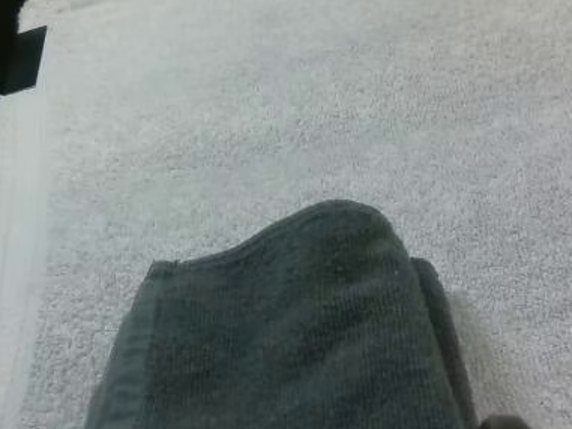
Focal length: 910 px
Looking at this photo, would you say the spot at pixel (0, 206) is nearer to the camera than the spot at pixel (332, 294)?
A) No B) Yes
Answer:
A)
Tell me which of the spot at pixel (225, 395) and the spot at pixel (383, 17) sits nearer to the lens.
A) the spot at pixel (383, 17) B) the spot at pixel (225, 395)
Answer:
B)
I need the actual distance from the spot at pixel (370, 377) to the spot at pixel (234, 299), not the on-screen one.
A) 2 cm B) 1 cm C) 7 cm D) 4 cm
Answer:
C)
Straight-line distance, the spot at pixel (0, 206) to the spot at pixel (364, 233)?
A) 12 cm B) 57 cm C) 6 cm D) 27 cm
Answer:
D)
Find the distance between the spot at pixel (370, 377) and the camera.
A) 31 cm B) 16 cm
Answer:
A)
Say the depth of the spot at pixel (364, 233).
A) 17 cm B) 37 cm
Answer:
B)
